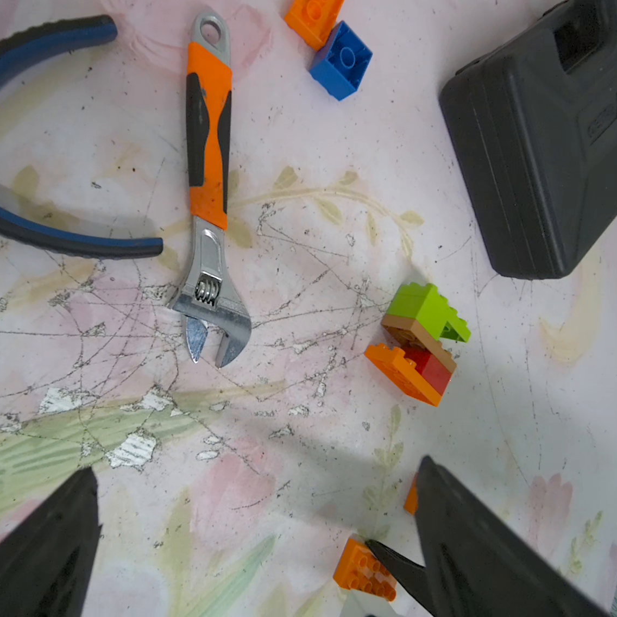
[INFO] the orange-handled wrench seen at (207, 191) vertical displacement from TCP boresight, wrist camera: Up: 1.4 inches
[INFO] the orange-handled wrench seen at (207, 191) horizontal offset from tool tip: Left: 1.2 inches
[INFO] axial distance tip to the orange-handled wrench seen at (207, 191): 6.2 inches
